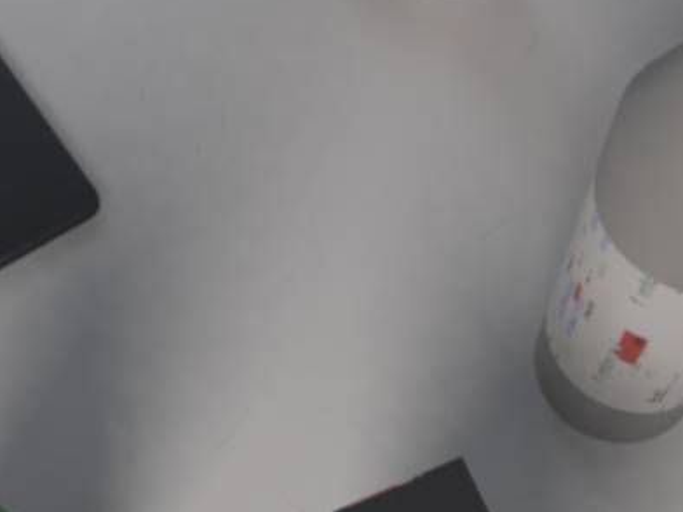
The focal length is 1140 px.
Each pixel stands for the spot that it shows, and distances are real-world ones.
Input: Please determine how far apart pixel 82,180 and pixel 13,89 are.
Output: Approximately 6.6 centimeters.
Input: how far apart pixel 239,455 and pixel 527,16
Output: It comes to 28.2 centimeters.
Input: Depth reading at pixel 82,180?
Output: Looks like 55.6 centimeters.
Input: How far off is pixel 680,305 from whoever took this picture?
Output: Pixel 680,305 sits about 37.5 centimeters away.
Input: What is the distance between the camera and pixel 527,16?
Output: I'd say 61.0 centimeters.
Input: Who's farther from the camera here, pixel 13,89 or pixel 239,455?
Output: Pixel 13,89 is more distant.
